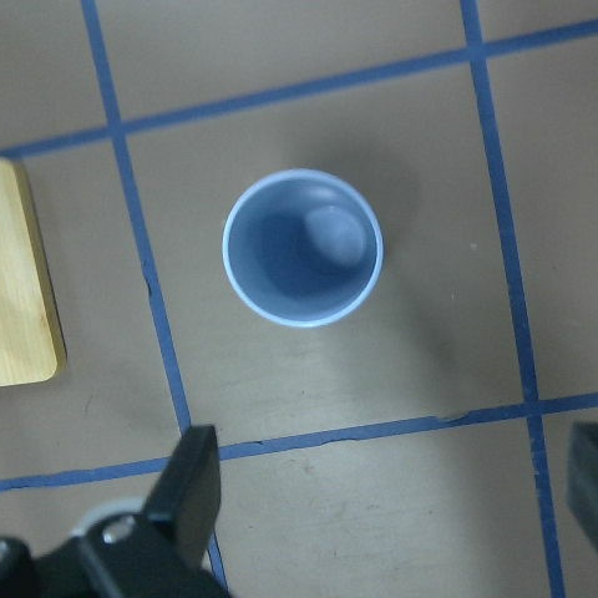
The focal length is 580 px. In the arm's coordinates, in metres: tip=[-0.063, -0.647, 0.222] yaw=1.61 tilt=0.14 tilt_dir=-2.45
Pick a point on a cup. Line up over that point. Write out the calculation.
Cup: at (303, 233)
Where the gripper would land: (405, 320)
Offset right in the image ≈ -0.067 m
Offset up in the image ≈ 0.059 m
Image right, in the arm's axes = (cos(yaw), sin(yaw)) = (cos(1.61), sin(1.61)) = (-0.039, 0.999)
Image up, in the arm's axes = (-sin(yaw), cos(yaw)) = (-0.999, -0.039)
Move = offset right * image right + offset up * image up = -0.067 * (-0.039, 0.999) + 0.059 * (-0.999, -0.039) = (-0.056, -0.069) m
Goal = tip + move = (-0.063, -0.647) + (-0.056, -0.069) = (-0.119, -0.716) m
Length of the move = sqrt((-0.056)^2 + (-0.069)^2) = 0.089 m
Lined up to begin with (within 0.02 m)? 0.089 >= 0.02, so no
